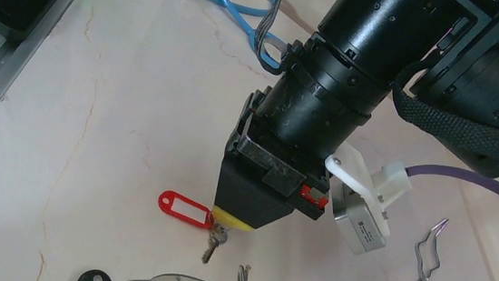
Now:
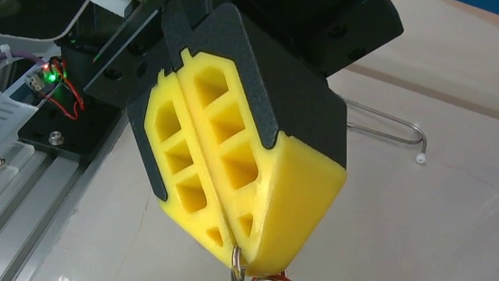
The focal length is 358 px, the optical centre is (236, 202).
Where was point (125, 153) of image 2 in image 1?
[66, 42]
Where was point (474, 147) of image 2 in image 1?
[380, 125]
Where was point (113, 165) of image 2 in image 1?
[52, 53]
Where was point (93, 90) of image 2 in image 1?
moved
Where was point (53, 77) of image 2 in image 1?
out of view
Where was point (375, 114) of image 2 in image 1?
hidden
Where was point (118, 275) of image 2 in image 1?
[58, 182]
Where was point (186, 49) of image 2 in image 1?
moved
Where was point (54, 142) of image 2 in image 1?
out of view
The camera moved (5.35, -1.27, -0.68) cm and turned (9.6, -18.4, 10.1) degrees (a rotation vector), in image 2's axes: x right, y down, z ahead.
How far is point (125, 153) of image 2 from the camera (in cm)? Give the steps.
Same point in image 1: (66, 42)
Lens distortion: small
With the camera's turn undone = (66, 42) rotated by (-9.6, 18.4, -10.1) degrees = (180, 139)
Shift in x = 180 − 125 = 55 px
Pixels from centre = 180 − 236 = -56 px
Depth = (focal length × move right − pixels from centre × move ahead) / shift = (358 × 5.35 − (-56) × (-0.68)) / 55 = (1915.3 − 38.08) / 55 = 1877.22 / 55 = 34.1 cm
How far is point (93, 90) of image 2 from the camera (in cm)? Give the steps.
Same point in image 1: it moved, so can't triangulate
Depth ≈ 13.7 cm
